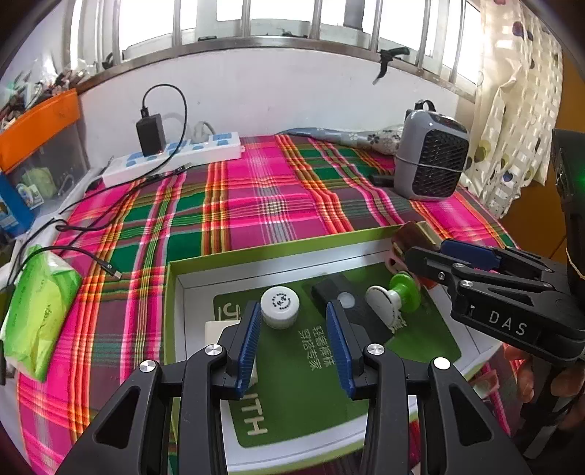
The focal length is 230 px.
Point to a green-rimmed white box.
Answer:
(235, 255)

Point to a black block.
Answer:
(340, 298)

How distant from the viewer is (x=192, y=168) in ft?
1.03

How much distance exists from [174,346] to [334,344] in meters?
0.10

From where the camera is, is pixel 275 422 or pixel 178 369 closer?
pixel 178 369

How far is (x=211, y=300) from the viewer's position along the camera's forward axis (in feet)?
0.55

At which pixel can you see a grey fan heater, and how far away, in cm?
(430, 157), 23.1 cm

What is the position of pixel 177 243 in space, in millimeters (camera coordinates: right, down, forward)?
(-114, -5, 204)

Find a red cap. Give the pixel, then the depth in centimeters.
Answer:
[410, 234], 16.9 centimeters

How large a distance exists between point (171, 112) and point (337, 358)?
49.4 centimetres

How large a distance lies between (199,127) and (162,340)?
34.1cm

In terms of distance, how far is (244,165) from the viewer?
0.32 meters

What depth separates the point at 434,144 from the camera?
21.8 cm

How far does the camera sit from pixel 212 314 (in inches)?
6.25

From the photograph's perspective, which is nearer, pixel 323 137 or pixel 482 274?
pixel 482 274

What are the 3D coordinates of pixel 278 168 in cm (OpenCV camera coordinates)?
(-2.0, -11.8, 31.9)

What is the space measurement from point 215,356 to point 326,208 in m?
0.21

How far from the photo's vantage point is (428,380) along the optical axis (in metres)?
0.06

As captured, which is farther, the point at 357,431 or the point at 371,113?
the point at 371,113

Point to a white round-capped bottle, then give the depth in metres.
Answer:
[280,306], 0.148 metres

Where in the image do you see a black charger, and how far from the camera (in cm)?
(150, 135), 27.5 cm

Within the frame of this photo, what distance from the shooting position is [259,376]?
0.13 m

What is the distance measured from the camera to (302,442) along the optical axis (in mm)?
100
